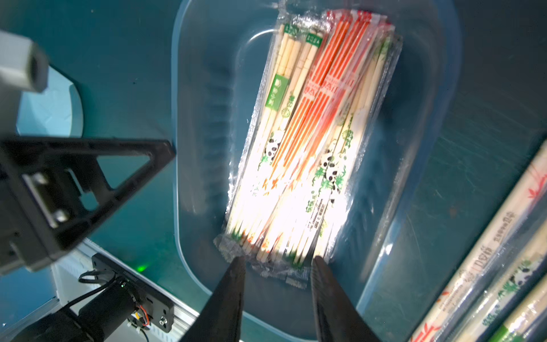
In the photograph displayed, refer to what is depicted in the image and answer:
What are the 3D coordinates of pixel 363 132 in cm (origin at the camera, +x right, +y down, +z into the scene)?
(6.8, -2.3, 14.3)

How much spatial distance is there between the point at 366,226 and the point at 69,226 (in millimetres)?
196

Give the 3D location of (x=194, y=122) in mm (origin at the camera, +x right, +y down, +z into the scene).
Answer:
(-63, -32, 155)

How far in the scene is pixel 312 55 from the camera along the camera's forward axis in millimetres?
144

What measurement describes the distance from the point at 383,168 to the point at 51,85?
46.3 centimetres

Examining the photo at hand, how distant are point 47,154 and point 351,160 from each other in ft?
0.605

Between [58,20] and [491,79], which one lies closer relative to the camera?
[491,79]

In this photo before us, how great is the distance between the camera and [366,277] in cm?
14.6

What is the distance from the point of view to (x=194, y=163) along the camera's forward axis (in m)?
0.168

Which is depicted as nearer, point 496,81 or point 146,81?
point 496,81

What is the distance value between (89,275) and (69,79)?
313 mm

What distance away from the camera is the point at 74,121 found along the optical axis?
278mm

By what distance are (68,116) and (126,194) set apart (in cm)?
29.1

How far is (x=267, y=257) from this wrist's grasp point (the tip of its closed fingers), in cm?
11.7

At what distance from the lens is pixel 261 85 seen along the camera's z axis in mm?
172

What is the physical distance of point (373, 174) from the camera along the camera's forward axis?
0.156 metres

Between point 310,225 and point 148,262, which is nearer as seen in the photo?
point 310,225

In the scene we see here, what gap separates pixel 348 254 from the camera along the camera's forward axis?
0.580ft

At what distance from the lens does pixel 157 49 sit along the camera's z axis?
21.3 cm

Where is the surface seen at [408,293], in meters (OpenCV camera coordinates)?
(0.129, 0.114, 0.183)

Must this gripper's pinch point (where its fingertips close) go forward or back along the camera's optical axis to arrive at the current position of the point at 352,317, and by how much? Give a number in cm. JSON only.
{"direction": "back", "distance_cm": 3.2}

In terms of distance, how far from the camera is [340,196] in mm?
162

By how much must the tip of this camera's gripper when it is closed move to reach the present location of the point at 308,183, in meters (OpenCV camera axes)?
(0.031, -0.036, 0.074)

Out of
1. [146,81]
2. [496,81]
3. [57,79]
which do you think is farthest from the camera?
[57,79]

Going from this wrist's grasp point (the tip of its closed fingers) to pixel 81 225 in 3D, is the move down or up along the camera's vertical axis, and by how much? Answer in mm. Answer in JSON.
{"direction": "up", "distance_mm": 20}

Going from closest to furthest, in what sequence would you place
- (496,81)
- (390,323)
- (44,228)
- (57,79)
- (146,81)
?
(44,228) → (496,81) → (390,323) → (146,81) → (57,79)

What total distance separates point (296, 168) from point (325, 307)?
0.348 ft
